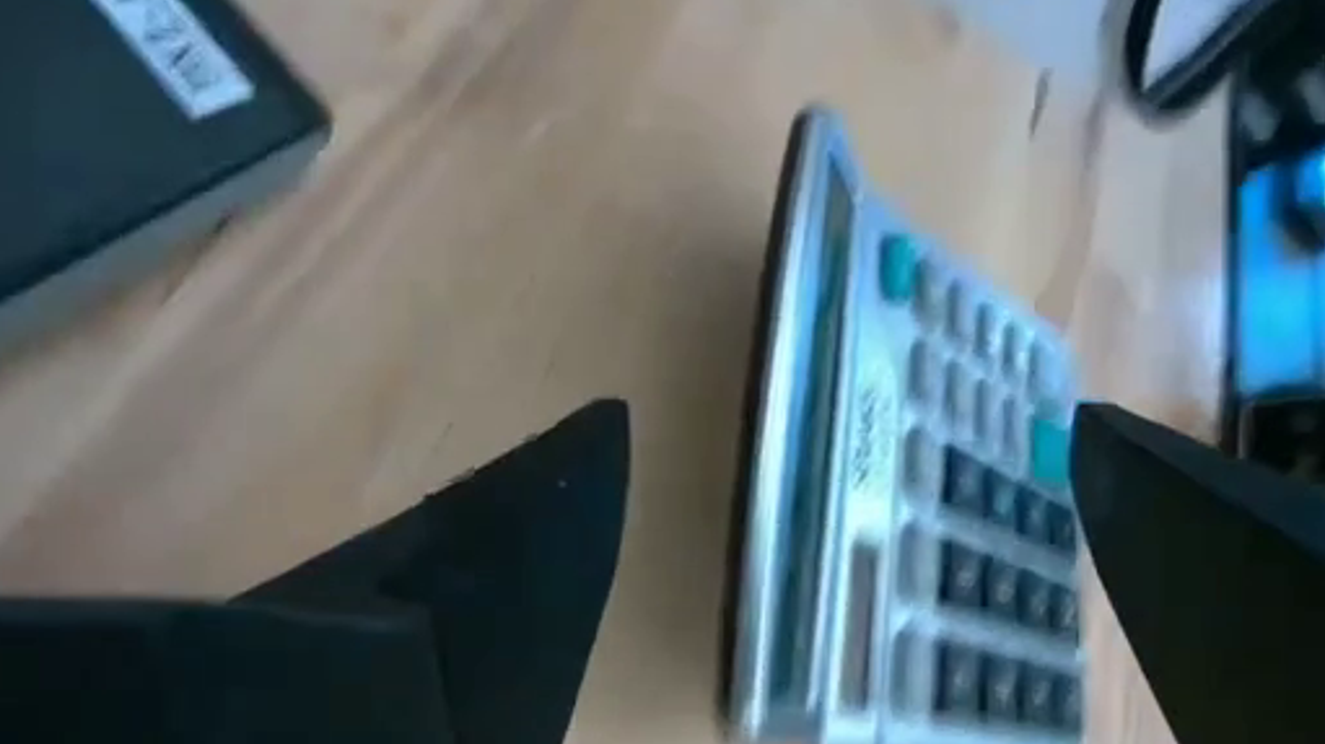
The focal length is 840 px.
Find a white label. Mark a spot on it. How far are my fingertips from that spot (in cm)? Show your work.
Where the fingertips would meet: at (830, 440), depth ≈ 11.0 cm
White label: at (193, 68), depth ≈ 12.3 cm
Forward = object depth - fingertip depth = 12.3 - 11.0 = 1.3 cm
Right of the fingertips ≈ -9.3 cm
Down from the fingertips ≈ -5.2 cm
Straight-line distance = sqrt(forward^2 + right^2 + down^2) = sqrt(1.3^2 + (-9.3)^2 + (-5.2)^2) = 10.7 cm
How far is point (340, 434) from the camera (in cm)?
14.1
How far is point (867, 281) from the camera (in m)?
0.18
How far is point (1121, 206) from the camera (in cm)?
33.6
